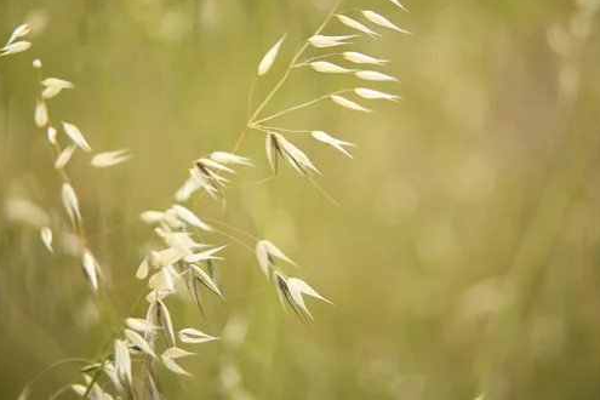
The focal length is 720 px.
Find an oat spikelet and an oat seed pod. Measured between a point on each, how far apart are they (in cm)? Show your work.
Oat spikelet: pixel (289, 154), depth: about 28.4 cm
Oat seed pod: pixel (382, 21), depth: about 30.0 cm
Gap across the image: about 6.8 cm
Depth gap = 30.0 - 28.4 = 1.6 cm
Distance = sqrt(gap across the image^2 + depth gap^2) = sqrt(6.8^2 + 1.6^2) = 7.0 cm
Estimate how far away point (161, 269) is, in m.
0.269
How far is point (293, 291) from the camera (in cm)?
27.4
